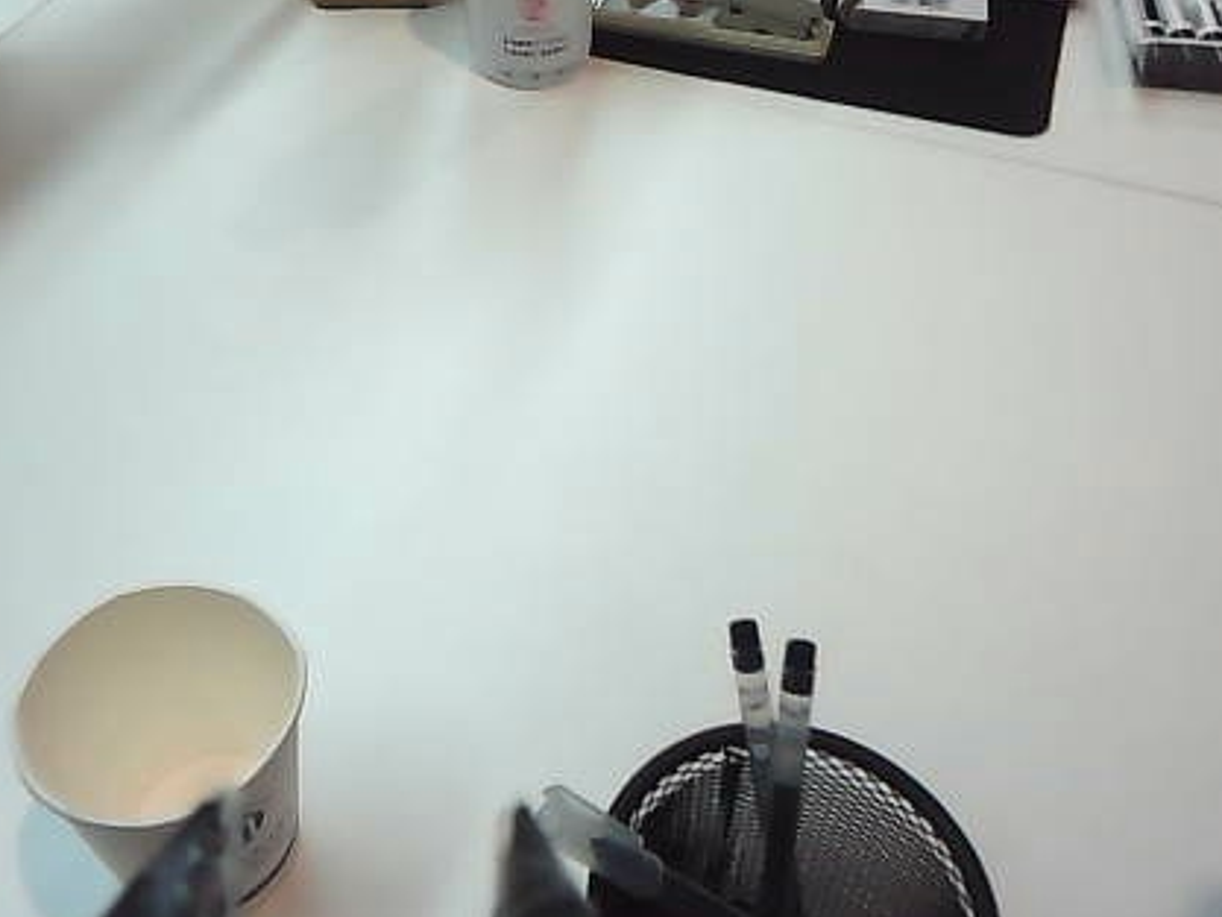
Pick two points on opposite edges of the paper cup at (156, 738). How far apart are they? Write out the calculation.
Real span: about 7.3 cm
Edges: (14, 730), (295, 747)
Span in pixels = sqrt((295 - 14)^2 + (747 - 730)^2) = 282 px
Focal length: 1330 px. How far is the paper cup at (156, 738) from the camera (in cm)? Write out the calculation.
Depth = focal length * real span / span in pixels = 1330 * 7.3 / 282 = 34.4 cm
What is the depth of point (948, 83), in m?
0.694
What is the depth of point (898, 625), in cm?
46.2
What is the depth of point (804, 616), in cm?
46.6
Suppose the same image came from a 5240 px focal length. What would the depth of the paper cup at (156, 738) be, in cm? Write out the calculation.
Depth = focal length * real span / span in pixels = 5240 * 7.3 / 282 = 135.6 cm
